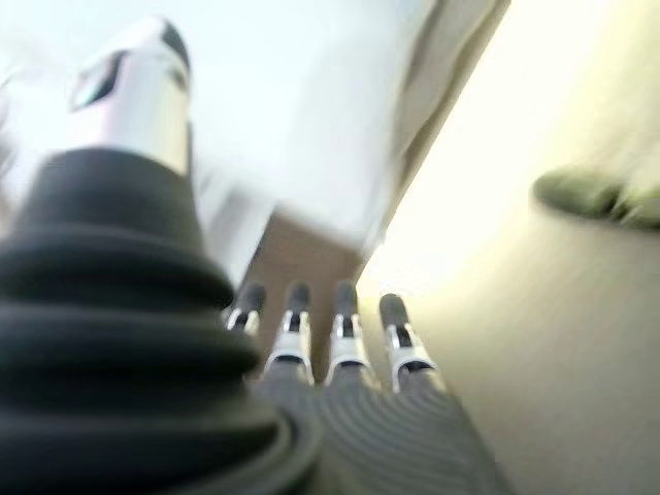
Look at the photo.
Depth to the point at (488,112), please.
0.555 metres.
depth from camera for the point at (508,64)
0.538 metres.
Quick one: depth of the point at (606,423)?
0.501 metres.
If I drew a straight line from the point at (508,64) to the point at (488,112), how long would it be?
0.076 metres.
Distance between the point at (466,174) and the point at (654,426) please
0.452 metres.
How far is the point at (543,285) from me, looking through this camera?
0.537 metres.
From where this photo was taken, how far away is the point at (466,174)?
0.579 metres.
